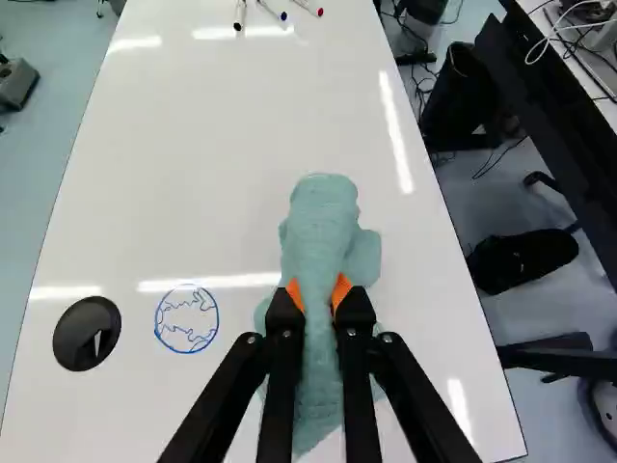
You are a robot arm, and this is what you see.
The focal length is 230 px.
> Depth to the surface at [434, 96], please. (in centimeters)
122.0
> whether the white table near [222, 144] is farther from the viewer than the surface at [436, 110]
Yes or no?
No
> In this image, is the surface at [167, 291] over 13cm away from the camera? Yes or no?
Yes
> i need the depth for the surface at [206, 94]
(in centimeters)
42.4
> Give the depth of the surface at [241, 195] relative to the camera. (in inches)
13.9
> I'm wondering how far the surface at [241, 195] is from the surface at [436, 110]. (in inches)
52.0
